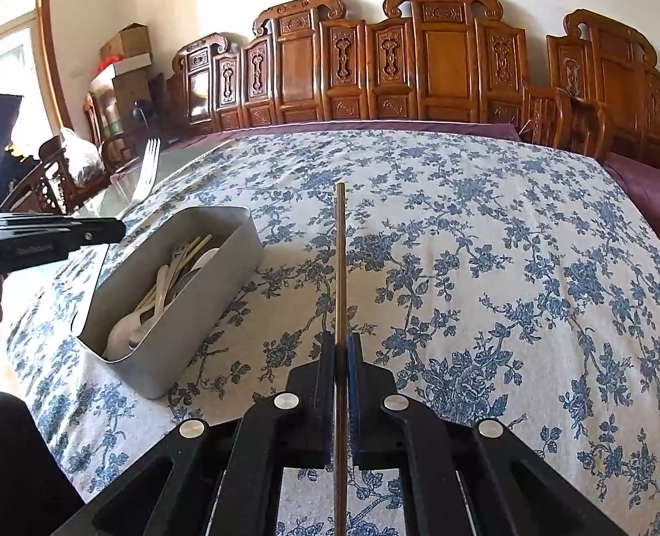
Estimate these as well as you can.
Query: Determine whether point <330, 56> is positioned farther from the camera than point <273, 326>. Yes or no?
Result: Yes
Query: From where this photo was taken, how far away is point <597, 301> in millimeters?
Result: ~202 mm
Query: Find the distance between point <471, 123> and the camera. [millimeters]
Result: ~1032 mm
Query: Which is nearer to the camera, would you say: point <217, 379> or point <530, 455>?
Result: Point <530, 455>
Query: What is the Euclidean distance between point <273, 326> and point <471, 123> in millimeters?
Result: ~1183 mm
